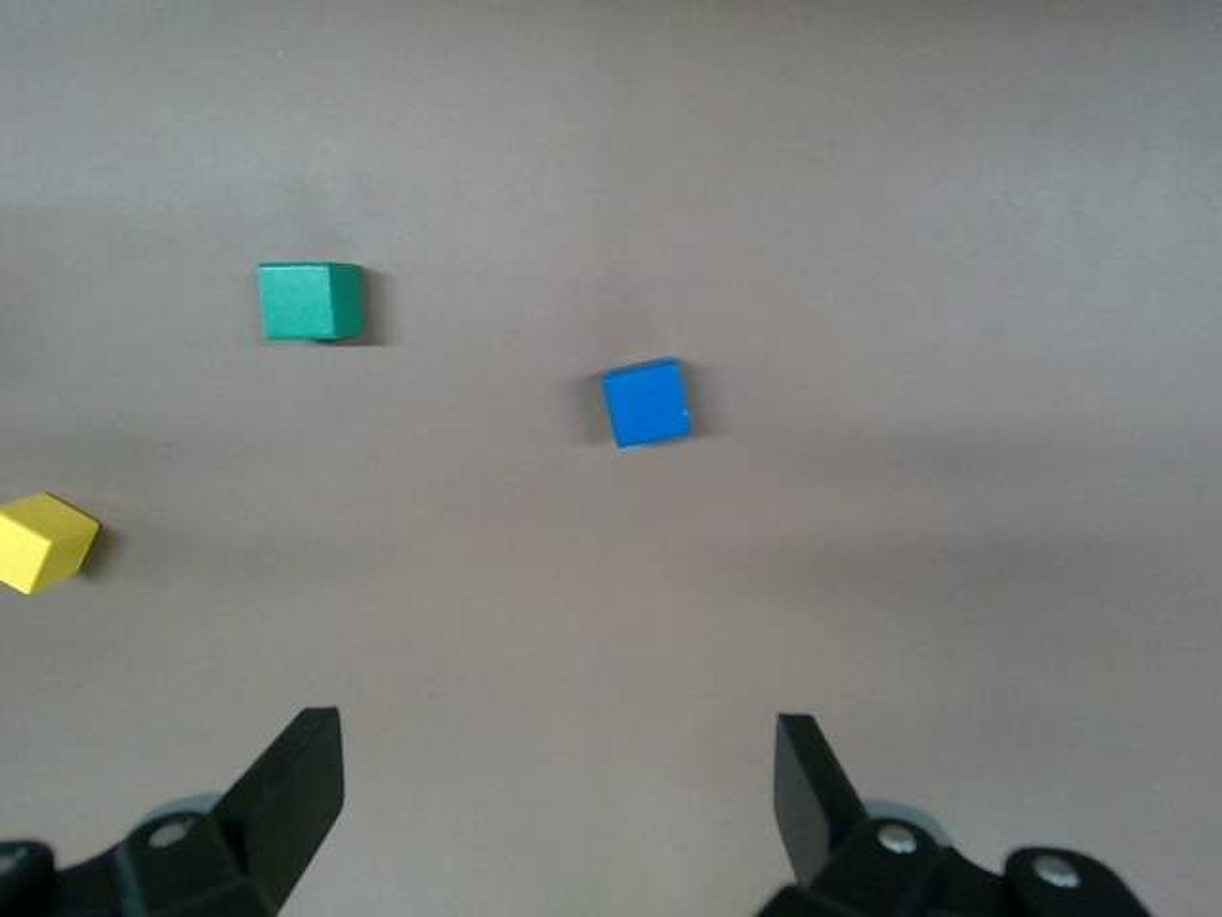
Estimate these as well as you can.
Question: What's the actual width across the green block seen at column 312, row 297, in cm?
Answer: 6.3 cm

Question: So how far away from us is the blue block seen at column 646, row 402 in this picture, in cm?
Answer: 48.5 cm

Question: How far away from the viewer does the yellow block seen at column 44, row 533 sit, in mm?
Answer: 536 mm

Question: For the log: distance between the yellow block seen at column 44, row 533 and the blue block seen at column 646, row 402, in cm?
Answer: 45.1 cm

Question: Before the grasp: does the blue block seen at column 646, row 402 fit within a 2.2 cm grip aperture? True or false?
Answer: False

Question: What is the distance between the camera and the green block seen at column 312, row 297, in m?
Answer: 0.476 m

